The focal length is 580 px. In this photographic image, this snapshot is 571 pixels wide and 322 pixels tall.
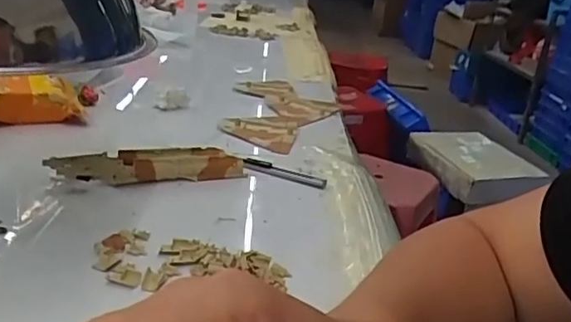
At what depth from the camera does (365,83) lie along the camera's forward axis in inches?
112.22

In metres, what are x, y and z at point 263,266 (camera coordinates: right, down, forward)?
(-0.015, 0.073, 0.396)

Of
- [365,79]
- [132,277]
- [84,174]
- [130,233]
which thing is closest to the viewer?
[132,277]

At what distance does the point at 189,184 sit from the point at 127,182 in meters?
0.056

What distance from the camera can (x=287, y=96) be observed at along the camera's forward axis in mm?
831

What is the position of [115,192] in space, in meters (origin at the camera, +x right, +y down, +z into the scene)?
(-0.149, 0.028, 0.504)

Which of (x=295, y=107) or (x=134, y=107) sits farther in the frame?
(x=295, y=107)

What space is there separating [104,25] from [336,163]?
28.1cm

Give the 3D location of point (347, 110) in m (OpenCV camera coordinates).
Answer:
(0.205, -0.166, 1.943)

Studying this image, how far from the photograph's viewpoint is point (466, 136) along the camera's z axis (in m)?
1.853

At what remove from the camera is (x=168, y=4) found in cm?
170.3

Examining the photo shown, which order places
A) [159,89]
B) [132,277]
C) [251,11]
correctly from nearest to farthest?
[132,277] → [159,89] → [251,11]

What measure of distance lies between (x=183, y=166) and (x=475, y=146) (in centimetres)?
149.0

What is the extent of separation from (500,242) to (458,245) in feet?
0.074

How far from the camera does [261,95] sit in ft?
2.757

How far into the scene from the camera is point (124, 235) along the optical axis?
1.372ft

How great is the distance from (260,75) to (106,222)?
1516mm

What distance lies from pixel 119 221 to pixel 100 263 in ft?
0.234

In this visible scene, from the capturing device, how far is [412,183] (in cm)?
149.4

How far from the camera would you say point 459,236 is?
0.329 meters

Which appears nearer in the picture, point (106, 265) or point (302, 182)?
point (106, 265)

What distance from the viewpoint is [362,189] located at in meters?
0.518

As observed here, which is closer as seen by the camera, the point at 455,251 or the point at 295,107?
the point at 455,251
